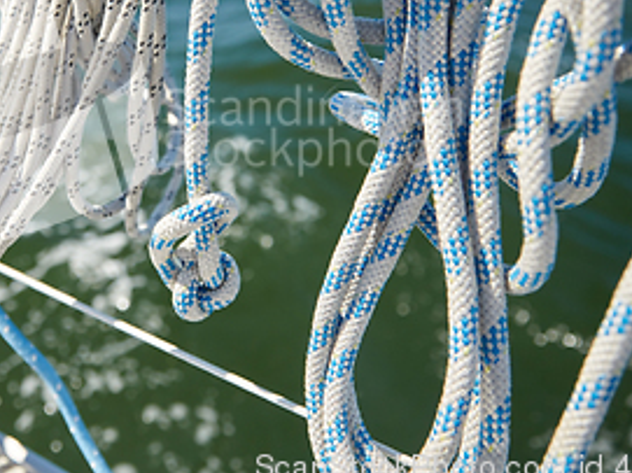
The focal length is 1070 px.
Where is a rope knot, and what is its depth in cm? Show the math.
Location: (197, 257)
Endpoints: (197, 320), (201, 196)
Apparent size = sqrt((201 - 197)**2 + (320 - 196)**2) = 124 px
Real size ~ 8.4 cm
Depth = focal length * real size / apparent size = 1070 * 8.4 / 124 = 72.5 cm
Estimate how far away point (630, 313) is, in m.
0.557
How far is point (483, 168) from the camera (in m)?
0.610
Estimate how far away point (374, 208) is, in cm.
65.5
